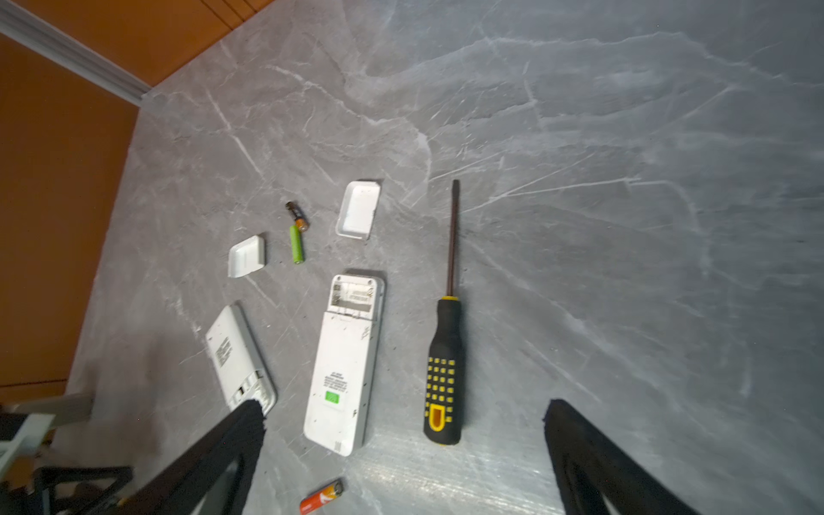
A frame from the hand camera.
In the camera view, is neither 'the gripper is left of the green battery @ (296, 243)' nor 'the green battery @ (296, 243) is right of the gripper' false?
no
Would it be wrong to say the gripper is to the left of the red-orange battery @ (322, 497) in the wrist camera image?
yes
